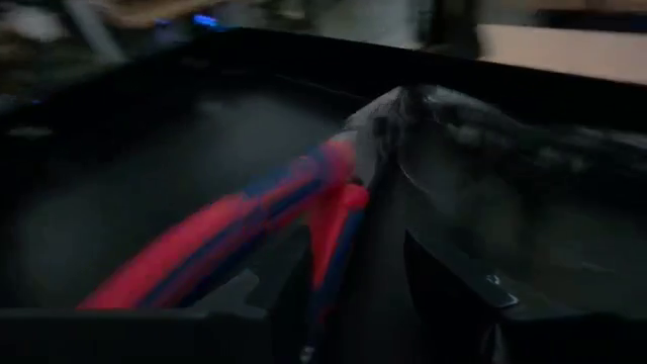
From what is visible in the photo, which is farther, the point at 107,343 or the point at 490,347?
the point at 490,347

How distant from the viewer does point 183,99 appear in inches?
10.84

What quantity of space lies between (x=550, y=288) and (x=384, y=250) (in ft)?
0.203

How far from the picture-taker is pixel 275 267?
0.075 meters

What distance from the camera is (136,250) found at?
0.515ft

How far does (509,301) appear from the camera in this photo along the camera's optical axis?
0.060 m

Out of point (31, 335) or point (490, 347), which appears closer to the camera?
point (31, 335)

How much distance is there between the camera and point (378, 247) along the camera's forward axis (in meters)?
0.144

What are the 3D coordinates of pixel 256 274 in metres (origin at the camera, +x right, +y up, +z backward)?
(-0.015, -0.020, -0.072)

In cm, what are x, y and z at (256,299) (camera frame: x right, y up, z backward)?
(-1.3, -2.2, -6.1)

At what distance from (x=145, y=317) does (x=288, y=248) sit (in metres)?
0.053

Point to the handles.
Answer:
[253,228]

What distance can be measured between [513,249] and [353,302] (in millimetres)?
68

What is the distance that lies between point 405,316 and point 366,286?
0.019 m

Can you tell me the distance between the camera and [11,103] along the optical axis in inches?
8.66

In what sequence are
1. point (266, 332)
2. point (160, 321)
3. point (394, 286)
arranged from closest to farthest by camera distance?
1. point (160, 321)
2. point (266, 332)
3. point (394, 286)

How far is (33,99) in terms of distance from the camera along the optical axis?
0.741 feet

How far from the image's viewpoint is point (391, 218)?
15.5 cm
